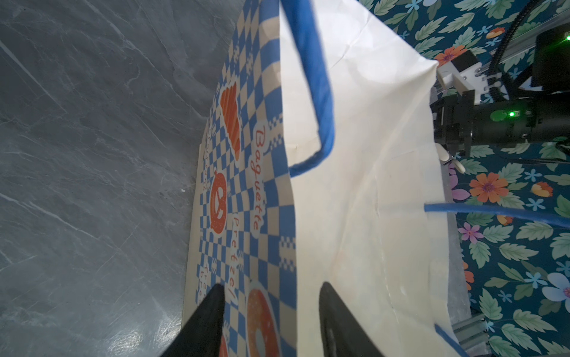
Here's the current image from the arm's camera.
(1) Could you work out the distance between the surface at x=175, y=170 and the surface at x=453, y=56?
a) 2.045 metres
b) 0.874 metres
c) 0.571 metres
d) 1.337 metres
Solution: b
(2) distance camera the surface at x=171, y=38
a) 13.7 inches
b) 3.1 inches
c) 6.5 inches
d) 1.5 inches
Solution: a
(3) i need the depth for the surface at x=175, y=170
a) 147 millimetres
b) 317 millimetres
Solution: b
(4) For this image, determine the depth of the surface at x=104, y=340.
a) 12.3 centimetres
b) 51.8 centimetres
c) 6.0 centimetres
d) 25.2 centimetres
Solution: d
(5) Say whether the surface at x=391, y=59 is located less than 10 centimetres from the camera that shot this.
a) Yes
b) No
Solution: b
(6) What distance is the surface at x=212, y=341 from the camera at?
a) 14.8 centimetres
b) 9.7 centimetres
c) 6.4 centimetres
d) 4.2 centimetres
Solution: c
